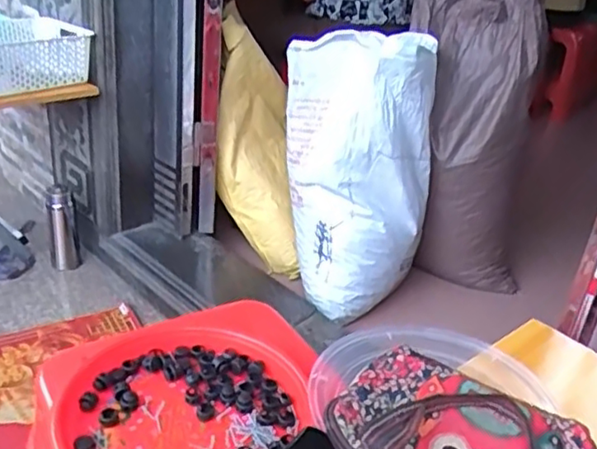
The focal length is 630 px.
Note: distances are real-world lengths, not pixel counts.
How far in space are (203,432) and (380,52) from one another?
40.78 inches

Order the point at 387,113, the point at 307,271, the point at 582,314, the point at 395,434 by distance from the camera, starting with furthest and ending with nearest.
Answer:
the point at 307,271 → the point at 387,113 → the point at 582,314 → the point at 395,434

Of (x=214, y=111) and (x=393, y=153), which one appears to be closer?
(x=393, y=153)

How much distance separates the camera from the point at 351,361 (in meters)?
0.651

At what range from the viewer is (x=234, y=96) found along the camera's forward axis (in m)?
1.653

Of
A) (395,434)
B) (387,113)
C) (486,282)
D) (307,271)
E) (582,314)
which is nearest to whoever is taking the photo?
(395,434)

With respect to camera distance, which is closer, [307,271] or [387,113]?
[387,113]

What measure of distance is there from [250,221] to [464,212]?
56.9 cm

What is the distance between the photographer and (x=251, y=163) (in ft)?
5.706

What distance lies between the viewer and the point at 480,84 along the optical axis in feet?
5.018

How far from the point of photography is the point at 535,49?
1.481m

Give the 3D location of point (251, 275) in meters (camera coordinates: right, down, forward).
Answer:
(-0.118, 0.126, 1.558)

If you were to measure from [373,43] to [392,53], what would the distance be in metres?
0.056

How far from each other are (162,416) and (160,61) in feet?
3.575

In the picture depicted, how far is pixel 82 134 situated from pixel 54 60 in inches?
11.77

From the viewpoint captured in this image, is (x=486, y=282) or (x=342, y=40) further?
(x=486, y=282)

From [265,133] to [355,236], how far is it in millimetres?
441

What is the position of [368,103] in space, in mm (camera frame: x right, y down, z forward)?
(156, -271, 1403)

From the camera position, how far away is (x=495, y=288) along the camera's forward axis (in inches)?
67.84

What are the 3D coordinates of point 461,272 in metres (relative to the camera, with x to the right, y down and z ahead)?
(0.444, 0.131, 1.706)

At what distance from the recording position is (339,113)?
1480mm

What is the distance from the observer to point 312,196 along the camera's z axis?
1.572 m

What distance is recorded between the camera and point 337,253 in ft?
4.929
